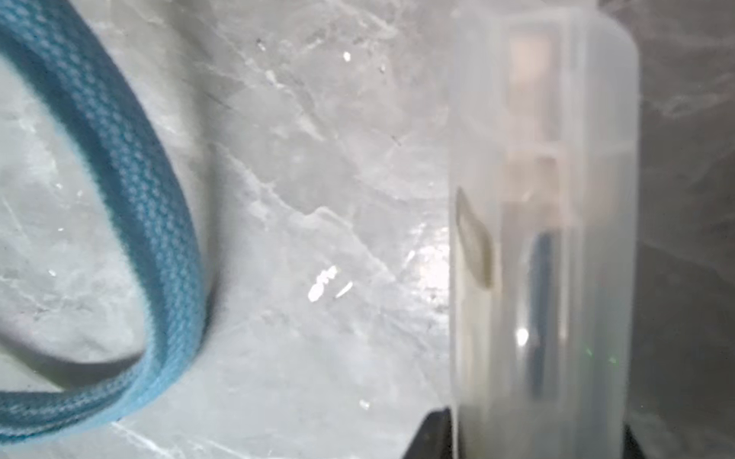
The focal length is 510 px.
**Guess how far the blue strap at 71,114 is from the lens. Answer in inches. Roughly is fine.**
4 in

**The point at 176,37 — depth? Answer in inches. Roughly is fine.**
5 in

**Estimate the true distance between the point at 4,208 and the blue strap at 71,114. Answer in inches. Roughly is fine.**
4 in

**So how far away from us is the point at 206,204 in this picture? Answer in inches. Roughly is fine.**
6 in

